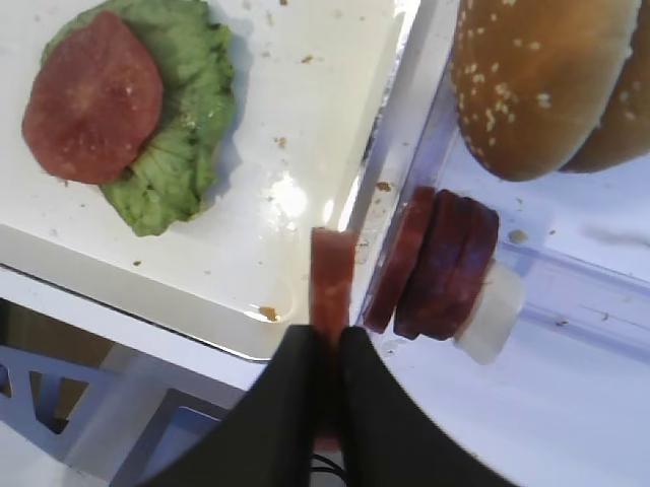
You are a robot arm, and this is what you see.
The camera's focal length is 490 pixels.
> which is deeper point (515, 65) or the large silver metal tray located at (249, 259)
large silver metal tray located at (249, 259)
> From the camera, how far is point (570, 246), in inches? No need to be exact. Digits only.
9
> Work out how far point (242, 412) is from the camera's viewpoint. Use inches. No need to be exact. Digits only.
3
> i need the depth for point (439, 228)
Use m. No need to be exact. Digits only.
0.18
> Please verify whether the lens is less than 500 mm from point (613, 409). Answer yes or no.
Yes.
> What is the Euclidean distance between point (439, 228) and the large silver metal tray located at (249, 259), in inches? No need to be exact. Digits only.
4
